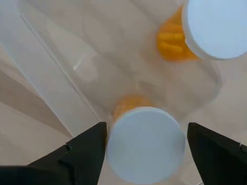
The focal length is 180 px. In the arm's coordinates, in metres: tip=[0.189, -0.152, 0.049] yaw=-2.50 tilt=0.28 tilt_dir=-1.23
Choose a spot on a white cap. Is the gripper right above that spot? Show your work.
White cap: pixel (145, 144)
Spot straight below the gripper: (150, 129)
Gap right in the image ≈ -0.005 m
Gap up in the image ≈ -0.005 m
Image right, in the arm's axes = (cos(yaw), sin(yaw)) = (cos(-2.50), sin(-2.50)) = (-0.801, -0.598)
Image up, in the arm's axes = (-sin(yaw), cos(yaw)) = (0.598, -0.801)
Move = gap right × image right + gap up × image up = -0.005 × (-0.801, -0.598) + (-0.005) × (0.598, -0.801) = (0.001, 0.007) m
New position = tip + move = (0.189, -0.152) + (0.001, 0.007) = (0.190, -0.145) m
Distance to move = √(0.001² + 0.007²) = 0.007 m
Lined up (within 0.02 m)? 0.007 < 0.02, so yes
